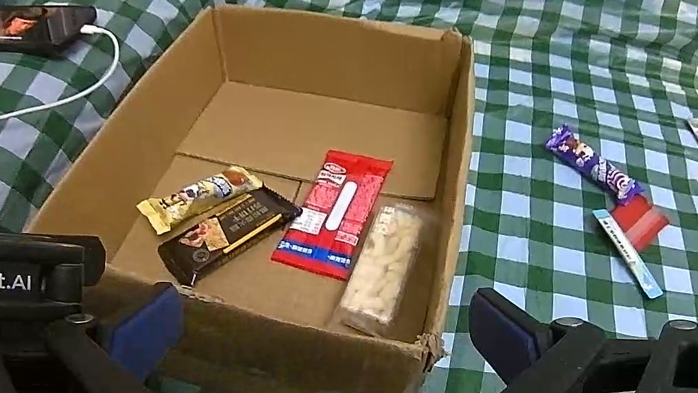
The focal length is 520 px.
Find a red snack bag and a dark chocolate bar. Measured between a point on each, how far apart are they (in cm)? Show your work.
Red snack bag: pixel (321, 242), depth ≈ 42.2 cm
Dark chocolate bar: pixel (225, 233), depth ≈ 41.7 cm
Gap in the image plane ≈ 7.9 cm
Depth gap = 42.2 − 41.7 = 0.5 cm
Straight-line distance = √(gap in the image plane² + depth gap²) = √(7.9² + 0.5²) = 7.9 cm
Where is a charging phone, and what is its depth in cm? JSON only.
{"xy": [4, 28], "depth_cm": 44.0}
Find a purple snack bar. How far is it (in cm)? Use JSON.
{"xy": [561, 143], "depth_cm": 53.0}
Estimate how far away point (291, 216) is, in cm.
43.9
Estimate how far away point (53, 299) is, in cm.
12.2
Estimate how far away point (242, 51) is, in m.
0.57
